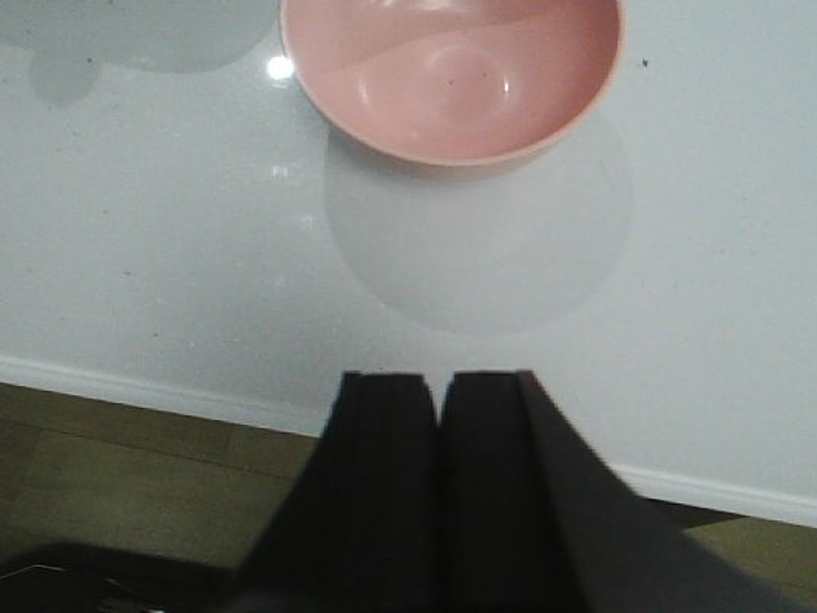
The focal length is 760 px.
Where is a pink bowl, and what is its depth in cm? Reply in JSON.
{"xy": [451, 14], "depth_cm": 35.6}
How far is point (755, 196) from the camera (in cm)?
33.9
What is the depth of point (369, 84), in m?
0.335
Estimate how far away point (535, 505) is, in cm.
8.2
